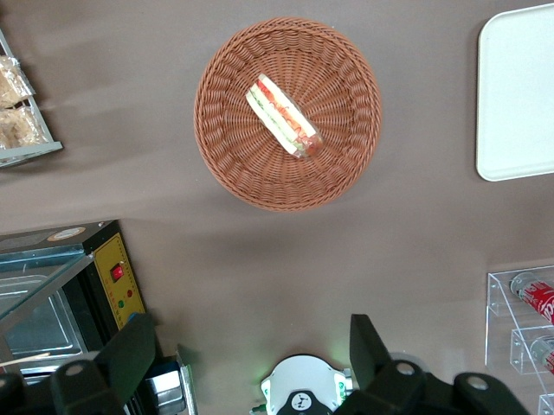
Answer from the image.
Turn the image a quarter turn anticlockwise: which of the sandwich seen at x=283, y=116 or the yellow panel seen at x=118, y=277 is then nearer the right-hand edge?
A) the sandwich
B) the yellow panel
Answer:
B) the yellow panel
If I pad the canvas so the yellow panel seen at x=118, y=277 ends up centred, which side needs no padding, left or right?
A) left
B) right
Answer:
B) right
